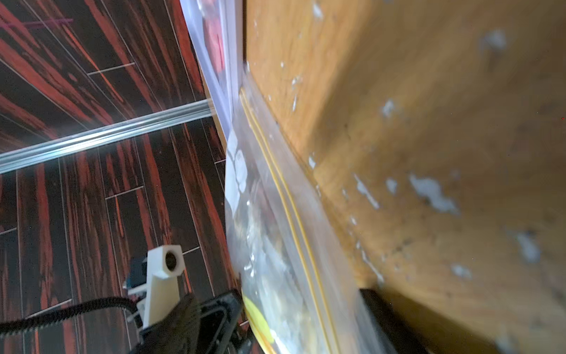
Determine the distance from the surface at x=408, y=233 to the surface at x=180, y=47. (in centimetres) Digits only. 70.9
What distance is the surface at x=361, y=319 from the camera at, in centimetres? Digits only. 8.1
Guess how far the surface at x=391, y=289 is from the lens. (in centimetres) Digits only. 8.2
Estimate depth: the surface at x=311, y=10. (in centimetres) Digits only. 7.4
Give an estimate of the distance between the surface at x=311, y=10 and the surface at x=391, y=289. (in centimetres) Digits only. 8.9
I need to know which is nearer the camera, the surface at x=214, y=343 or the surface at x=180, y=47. surface at x=214, y=343
